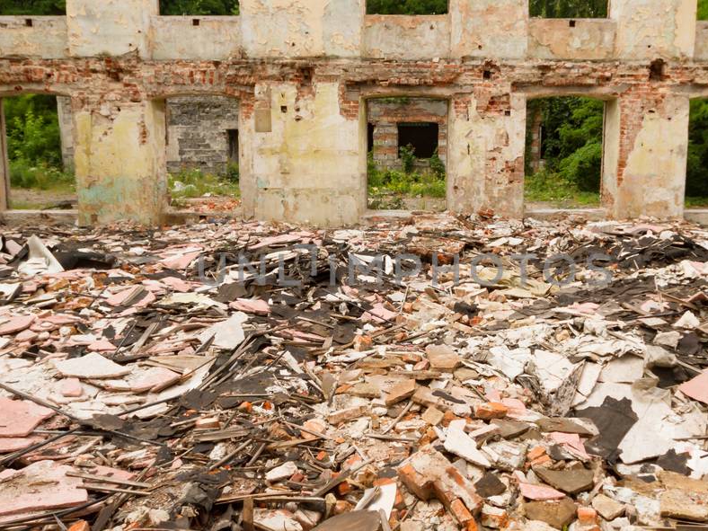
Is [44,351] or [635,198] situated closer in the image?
[44,351]

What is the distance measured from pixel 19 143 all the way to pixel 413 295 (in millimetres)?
20947

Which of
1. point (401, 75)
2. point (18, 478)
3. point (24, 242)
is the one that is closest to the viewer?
point (18, 478)

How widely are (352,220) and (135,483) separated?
922 centimetres

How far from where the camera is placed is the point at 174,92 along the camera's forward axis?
495 inches

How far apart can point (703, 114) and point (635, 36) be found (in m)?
6.55

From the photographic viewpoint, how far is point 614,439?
419 centimetres

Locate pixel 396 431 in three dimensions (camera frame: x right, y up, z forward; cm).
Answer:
(28, -107, 440)

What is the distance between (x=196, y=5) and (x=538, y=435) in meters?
24.8

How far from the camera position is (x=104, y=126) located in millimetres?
12635

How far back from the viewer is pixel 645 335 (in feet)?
18.3

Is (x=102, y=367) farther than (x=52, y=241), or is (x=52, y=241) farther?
(x=52, y=241)

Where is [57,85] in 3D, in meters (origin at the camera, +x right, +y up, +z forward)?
(-5.23, 3.19, 12.59)

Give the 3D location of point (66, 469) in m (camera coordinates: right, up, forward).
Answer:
(-1.59, -1.13, 3.94)

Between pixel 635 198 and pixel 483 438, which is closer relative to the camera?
pixel 483 438

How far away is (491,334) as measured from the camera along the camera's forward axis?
6137 millimetres

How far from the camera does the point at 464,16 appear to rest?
12024mm

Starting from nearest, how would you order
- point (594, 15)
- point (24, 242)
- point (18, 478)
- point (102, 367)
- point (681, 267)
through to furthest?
point (18, 478), point (102, 367), point (681, 267), point (24, 242), point (594, 15)

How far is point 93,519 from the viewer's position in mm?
3538

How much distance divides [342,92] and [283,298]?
6.21 meters

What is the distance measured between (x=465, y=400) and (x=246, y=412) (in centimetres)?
151

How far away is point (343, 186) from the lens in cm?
1258

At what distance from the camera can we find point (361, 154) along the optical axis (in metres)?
12.7
